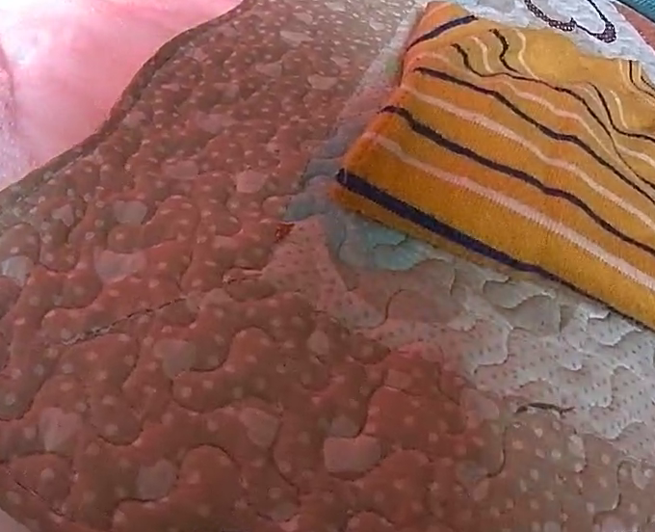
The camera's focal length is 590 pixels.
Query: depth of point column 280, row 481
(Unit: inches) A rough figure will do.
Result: 6
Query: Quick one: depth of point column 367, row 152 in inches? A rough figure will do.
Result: 9
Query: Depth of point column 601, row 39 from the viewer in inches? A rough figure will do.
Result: 19
